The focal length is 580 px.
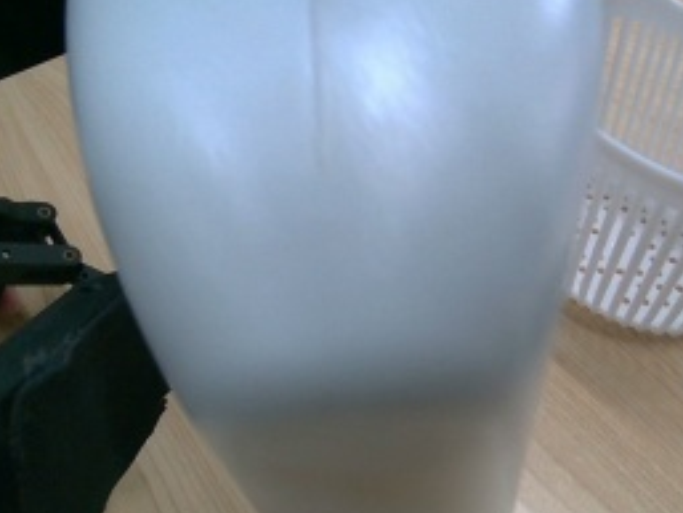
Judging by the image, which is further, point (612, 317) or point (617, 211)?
point (612, 317)

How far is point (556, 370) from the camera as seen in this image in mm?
233

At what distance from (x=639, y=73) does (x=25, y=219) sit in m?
0.282

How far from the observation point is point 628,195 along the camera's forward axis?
185 millimetres

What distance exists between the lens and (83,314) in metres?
0.075

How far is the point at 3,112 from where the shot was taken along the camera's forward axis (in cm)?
41.7

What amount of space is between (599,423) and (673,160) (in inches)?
5.38

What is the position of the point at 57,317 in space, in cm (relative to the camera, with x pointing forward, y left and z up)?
(7.5, 3.6, -0.8)

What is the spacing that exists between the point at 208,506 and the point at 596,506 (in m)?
0.140

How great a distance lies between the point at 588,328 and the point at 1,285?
0.245 m

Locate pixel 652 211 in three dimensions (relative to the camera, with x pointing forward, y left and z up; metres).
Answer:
(0.183, -0.102, 0.015)

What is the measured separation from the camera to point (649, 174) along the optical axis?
17.3cm

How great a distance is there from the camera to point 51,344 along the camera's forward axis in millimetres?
68

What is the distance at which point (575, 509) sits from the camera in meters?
0.198

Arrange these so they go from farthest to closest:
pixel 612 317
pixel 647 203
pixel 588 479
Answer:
pixel 612 317
pixel 588 479
pixel 647 203

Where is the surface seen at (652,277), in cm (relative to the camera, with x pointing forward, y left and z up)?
(20.6, -11.5, -0.8)

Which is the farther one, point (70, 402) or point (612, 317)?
point (612, 317)

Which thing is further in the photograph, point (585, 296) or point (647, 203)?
point (585, 296)

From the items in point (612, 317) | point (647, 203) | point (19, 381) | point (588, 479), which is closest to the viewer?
point (19, 381)

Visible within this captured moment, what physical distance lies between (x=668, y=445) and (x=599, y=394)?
29 mm

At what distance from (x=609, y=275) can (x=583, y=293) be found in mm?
21

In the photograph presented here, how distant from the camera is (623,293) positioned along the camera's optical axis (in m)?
0.221

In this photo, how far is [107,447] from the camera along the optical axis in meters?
0.075
